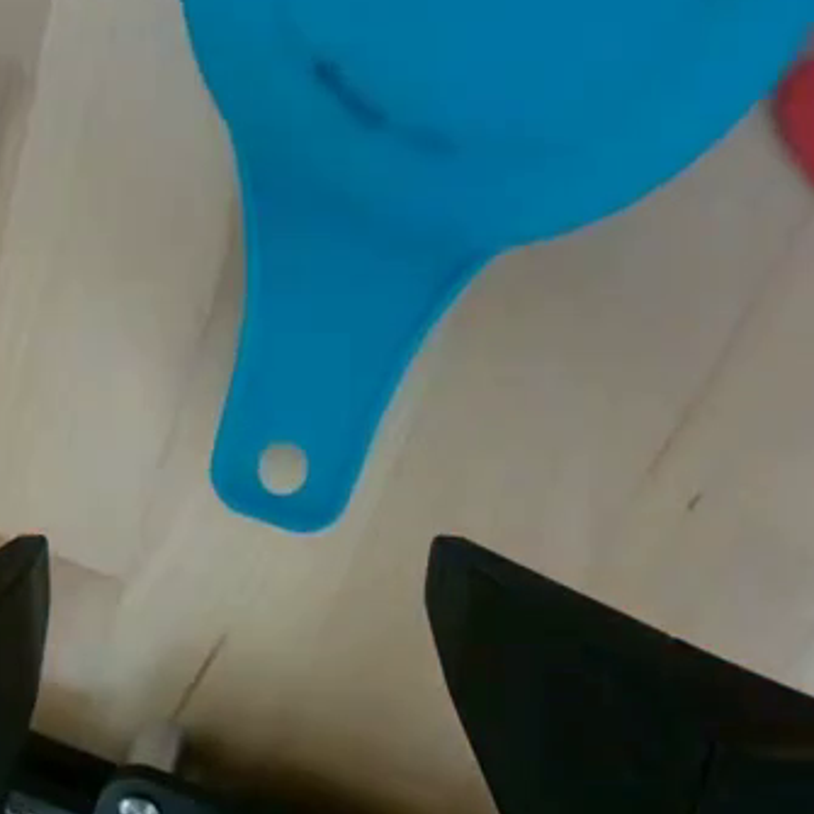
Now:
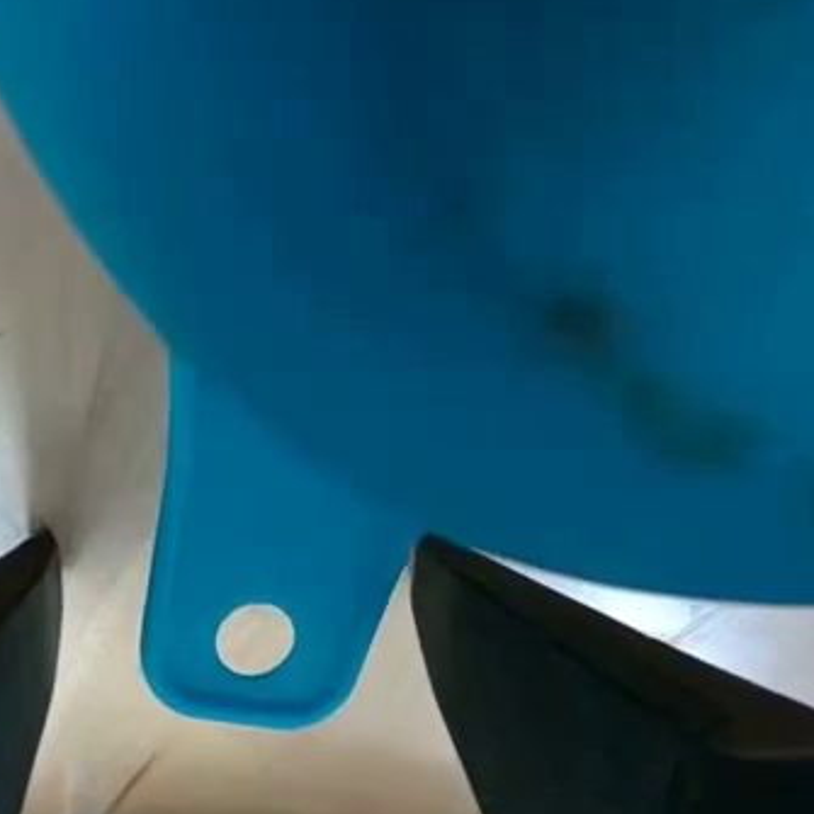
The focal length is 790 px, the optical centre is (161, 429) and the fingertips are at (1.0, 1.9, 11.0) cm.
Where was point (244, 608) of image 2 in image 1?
[277, 445]
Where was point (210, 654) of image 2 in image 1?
[255, 476]
